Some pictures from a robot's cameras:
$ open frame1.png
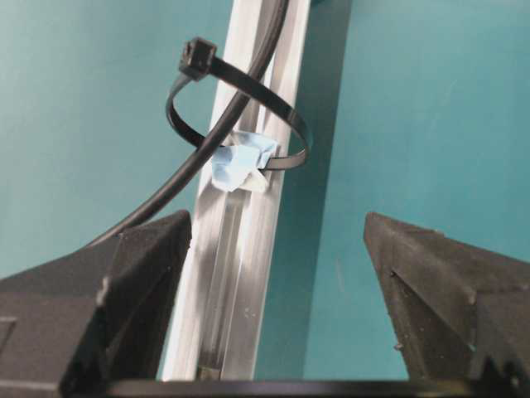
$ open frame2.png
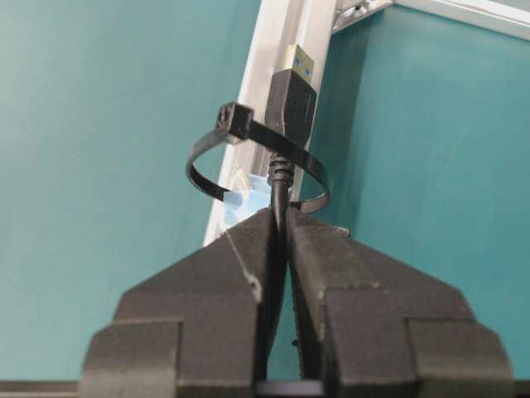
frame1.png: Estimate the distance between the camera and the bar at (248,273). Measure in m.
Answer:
0.182m
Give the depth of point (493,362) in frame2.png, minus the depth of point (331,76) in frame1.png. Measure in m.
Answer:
-0.165m
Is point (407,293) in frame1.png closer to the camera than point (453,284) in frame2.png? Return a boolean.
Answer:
True
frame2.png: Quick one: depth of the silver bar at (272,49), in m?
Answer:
0.218m
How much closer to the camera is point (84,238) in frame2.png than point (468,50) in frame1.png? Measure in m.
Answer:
0.037m
